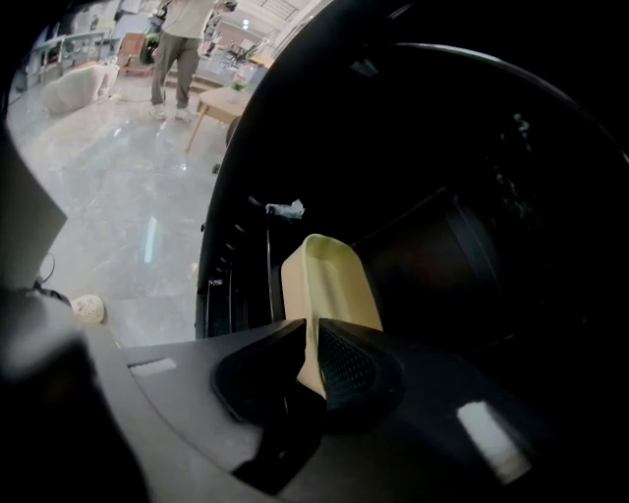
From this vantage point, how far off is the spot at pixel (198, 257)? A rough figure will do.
The photo places the spot at pixel (198, 257) at a depth of 63 cm.
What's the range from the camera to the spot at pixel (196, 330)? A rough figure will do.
The photo places the spot at pixel (196, 330) at a depth of 43 cm.
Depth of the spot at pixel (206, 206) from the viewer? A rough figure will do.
In camera coordinates, the spot at pixel (206, 206) has a depth of 77 cm.
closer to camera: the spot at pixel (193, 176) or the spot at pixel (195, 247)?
Of the spot at pixel (193, 176) and the spot at pixel (195, 247), the lower depth value goes to the spot at pixel (195, 247).
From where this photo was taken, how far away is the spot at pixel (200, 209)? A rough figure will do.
The distance from the camera to the spot at pixel (200, 209) is 74 cm.
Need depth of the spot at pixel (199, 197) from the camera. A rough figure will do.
From the lens, the spot at pixel (199, 197) is about 76 cm away.
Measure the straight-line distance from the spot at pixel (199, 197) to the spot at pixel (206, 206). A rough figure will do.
The distance of the spot at pixel (199, 197) from the spot at pixel (206, 206) is about 8 cm.
